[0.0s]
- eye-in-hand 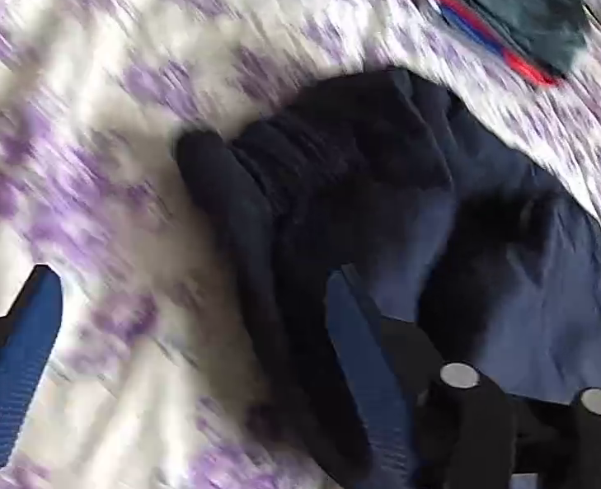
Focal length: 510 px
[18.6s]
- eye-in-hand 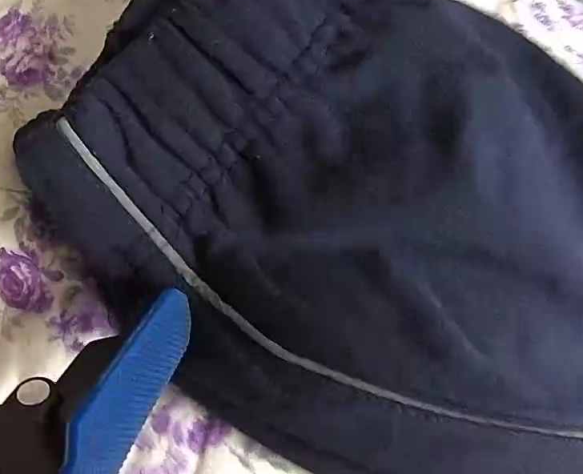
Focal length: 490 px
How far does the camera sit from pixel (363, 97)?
About 5.5in.

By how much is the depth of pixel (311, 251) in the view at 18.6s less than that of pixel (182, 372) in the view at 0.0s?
1.1in.

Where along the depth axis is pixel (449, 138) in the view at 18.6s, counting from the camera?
About 5.4in.

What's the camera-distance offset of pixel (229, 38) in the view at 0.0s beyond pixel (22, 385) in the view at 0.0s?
About 7.6in.

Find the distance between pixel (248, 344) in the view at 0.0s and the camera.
About 6.8in.

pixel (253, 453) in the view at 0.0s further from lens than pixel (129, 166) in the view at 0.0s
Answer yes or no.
No.

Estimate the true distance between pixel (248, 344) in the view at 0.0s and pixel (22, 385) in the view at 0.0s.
About 3.7in.

